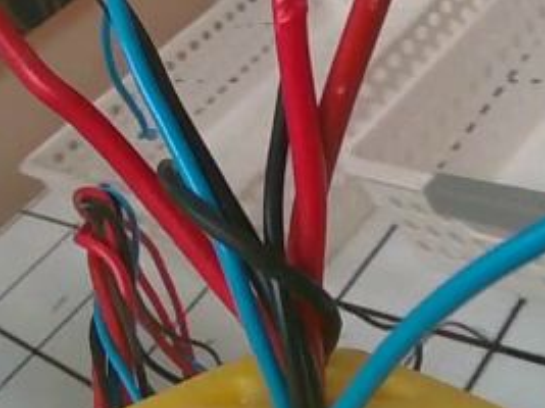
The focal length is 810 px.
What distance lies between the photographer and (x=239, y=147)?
63.1 centimetres

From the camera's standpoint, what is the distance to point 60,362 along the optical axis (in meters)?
0.53

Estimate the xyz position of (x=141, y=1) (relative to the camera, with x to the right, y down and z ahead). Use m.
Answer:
(-0.148, -0.230, 0.896)

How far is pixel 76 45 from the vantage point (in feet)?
2.78

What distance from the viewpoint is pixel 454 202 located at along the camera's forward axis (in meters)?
0.33

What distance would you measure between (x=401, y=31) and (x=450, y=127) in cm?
7.4

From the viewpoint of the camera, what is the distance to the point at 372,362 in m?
0.07

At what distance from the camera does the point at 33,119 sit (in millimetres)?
827

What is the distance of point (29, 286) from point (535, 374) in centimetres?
40.6

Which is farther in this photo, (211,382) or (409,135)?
(409,135)

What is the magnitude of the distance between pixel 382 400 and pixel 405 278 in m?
0.36

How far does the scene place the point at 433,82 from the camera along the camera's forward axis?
418 mm

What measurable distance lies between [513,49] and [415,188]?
15.8cm

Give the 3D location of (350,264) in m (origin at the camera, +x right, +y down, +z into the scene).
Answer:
(0.044, 0.033, 0.462)

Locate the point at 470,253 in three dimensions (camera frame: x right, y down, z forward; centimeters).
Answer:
(9.2, 2.2, 37.7)

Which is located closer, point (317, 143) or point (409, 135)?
point (317, 143)

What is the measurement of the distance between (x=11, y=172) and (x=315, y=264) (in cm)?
77.5

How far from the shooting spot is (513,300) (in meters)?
0.38

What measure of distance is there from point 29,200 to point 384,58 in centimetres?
42.3

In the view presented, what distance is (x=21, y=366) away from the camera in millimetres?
546
